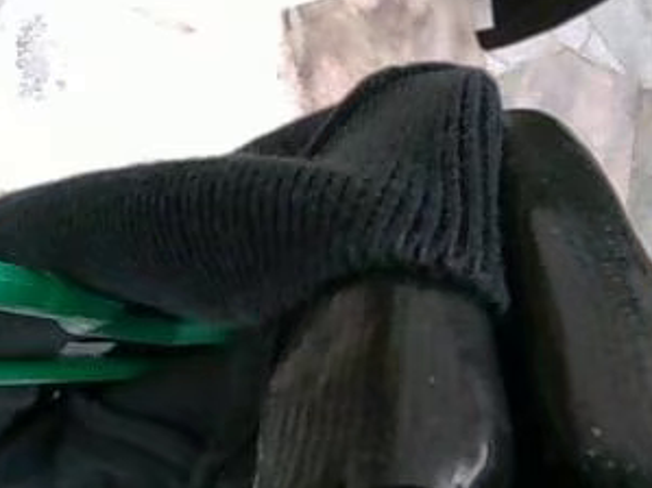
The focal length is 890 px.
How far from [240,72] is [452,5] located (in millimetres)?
372

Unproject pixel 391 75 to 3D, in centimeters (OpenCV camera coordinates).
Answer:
(0.7, -1.7, 8.9)

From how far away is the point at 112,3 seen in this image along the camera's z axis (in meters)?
0.950

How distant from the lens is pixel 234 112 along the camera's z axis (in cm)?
99.3

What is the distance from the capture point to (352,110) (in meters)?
0.085

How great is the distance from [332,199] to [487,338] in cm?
1.6

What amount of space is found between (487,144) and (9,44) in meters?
0.891

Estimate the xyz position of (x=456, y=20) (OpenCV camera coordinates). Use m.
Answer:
(0.181, -0.309, 1.220)

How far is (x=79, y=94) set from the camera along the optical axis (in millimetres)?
904

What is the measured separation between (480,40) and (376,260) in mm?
1181

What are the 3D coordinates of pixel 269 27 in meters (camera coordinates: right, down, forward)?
(-0.067, -0.257, 1.047)

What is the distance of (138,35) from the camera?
0.955 metres

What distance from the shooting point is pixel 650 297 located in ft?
0.212

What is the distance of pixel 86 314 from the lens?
10.0cm

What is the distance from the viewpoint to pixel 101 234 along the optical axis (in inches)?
3.59

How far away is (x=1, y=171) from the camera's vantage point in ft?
2.773
